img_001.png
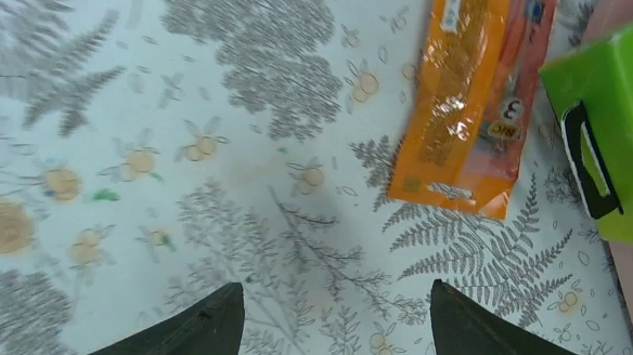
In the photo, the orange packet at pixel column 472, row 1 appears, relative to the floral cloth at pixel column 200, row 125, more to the right.
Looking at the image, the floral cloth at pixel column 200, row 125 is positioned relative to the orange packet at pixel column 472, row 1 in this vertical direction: down.
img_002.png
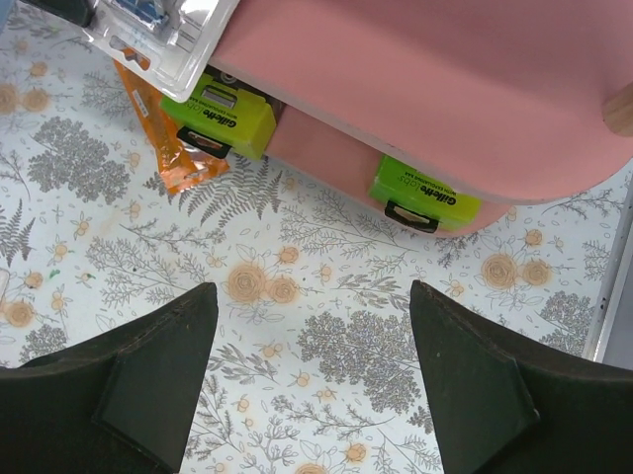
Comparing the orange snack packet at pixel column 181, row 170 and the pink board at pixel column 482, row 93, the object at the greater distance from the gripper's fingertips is the orange snack packet.
